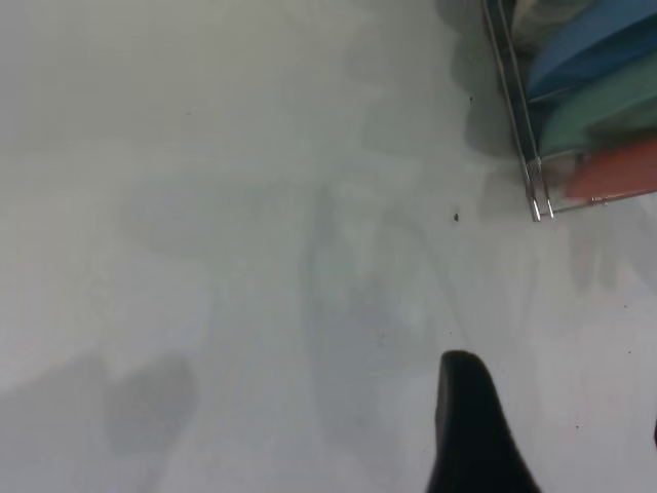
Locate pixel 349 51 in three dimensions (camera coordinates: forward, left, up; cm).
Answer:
(30.3, -0.7, 9.7)

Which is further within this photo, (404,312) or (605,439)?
(605,439)

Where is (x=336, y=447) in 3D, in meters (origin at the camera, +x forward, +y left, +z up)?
(0.270, 0.000, -0.083)

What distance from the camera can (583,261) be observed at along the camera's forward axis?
1.387 ft

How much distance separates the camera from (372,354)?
289 mm

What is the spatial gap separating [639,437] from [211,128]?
1.227ft

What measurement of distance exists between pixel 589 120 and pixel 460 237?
0.088m

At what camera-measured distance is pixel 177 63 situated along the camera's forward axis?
24.4 centimetres

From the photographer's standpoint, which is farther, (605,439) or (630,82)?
(605,439)

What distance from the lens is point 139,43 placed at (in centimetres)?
23.6

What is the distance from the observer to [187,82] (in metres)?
0.246

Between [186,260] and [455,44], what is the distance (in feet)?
0.700

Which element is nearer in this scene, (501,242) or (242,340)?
(242,340)

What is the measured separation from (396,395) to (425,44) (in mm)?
187

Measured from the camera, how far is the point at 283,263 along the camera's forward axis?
0.864 feet

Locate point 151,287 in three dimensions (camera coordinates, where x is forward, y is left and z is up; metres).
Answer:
(0.226, 0.066, -0.012)

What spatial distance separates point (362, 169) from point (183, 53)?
98 mm

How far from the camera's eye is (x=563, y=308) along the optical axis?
0.400m

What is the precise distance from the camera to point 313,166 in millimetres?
280

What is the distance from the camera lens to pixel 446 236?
0.333 m

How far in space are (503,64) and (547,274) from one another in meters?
0.133
